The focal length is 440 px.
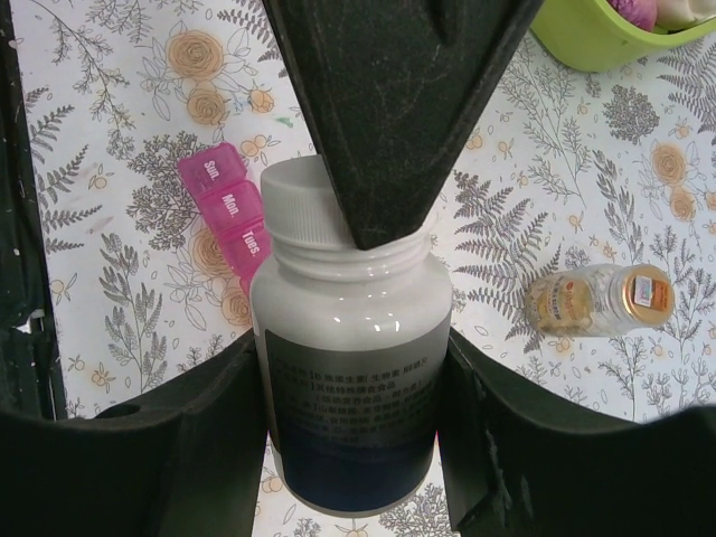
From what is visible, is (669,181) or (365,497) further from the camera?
(669,181)

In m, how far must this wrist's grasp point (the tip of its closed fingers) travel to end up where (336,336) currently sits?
0.059

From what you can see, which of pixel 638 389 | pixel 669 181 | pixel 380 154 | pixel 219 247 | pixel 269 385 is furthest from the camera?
pixel 669 181

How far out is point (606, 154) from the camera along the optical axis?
1.295 ft

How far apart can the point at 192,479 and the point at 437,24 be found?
0.268ft

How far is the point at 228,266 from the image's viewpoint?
0.303 meters

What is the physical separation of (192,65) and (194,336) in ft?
0.642

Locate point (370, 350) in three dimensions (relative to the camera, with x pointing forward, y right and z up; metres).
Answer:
(0.091, 0.003, -0.016)

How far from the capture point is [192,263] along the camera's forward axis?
29.8cm

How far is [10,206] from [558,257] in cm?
40.2

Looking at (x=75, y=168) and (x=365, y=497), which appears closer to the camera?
(x=365, y=497)

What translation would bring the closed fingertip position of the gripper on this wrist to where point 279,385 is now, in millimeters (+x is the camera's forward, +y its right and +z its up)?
(-45, -17, -7)

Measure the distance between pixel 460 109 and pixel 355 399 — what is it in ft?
0.206

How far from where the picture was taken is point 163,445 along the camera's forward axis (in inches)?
2.42

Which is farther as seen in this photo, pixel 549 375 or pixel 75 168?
pixel 549 375

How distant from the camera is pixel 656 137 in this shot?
0.412 meters

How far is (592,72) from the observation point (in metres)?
0.394

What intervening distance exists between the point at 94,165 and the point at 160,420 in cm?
28.4

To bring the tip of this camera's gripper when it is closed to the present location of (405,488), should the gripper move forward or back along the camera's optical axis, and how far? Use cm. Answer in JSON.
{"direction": "back", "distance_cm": 3.1}

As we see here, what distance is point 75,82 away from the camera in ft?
0.975

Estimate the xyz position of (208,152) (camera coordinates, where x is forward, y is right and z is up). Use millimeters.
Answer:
(289, -99, 80)

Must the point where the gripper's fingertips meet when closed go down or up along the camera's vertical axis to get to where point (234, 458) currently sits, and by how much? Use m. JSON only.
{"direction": "down", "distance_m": 0.022}

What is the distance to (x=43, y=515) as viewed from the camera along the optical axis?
43 mm

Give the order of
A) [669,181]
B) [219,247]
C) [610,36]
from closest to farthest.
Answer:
[219,247] < [610,36] < [669,181]

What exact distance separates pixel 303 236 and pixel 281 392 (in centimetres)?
4.0

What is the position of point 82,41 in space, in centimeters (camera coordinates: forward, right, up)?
(30.2, -19.2, 16.1)

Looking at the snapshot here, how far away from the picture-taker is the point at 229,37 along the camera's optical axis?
0.328m
